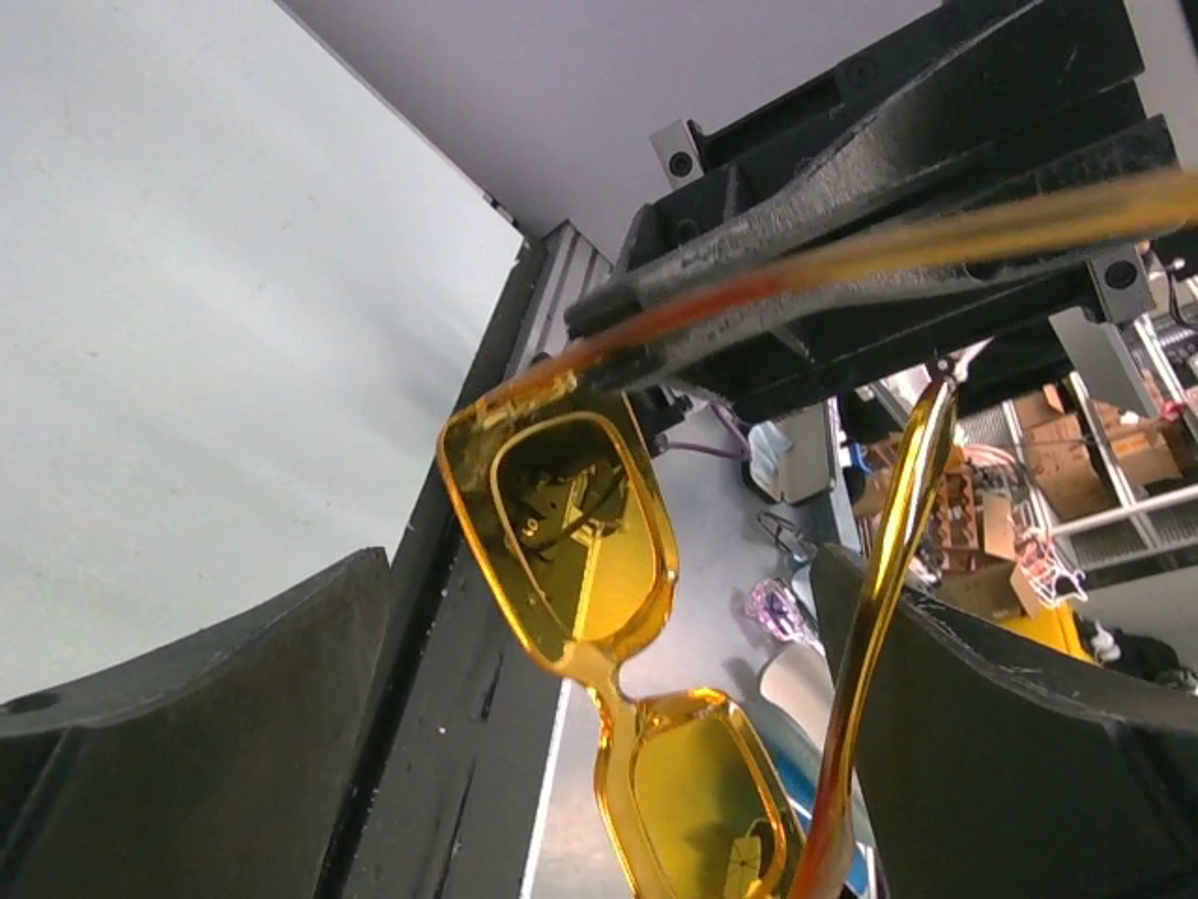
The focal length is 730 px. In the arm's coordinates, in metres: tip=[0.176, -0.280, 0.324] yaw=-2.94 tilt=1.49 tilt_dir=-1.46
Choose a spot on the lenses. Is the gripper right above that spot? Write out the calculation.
Lenses: at (566, 534)
Where the gripper would land: (574, 551)
Offset right in the picture ≈ -0.003 m
Offset up in the picture ≈ 0.003 m
Picture right, in the arm's axes = (cos(yaw), sin(yaw)) = (cos(-2.94), sin(-2.94)) = (-0.980, -0.200)
Picture up, in the arm's axes = (-sin(yaw), cos(yaw)) = (0.200, -0.980)
Move = offset right * picture right + offset up * picture up = -0.003 * (-0.980, -0.200) + 0.003 * (0.200, -0.980) = (0.004, -0.002) m
Target = tip + move = (0.176, -0.280) + (0.004, -0.002) = (0.180, -0.282) m
Length of the move = sqrt(0.004^2 + (-0.002)^2) = 0.004 m
Lined up (within 0.02 m)? 0.004 < 0.02, so yes
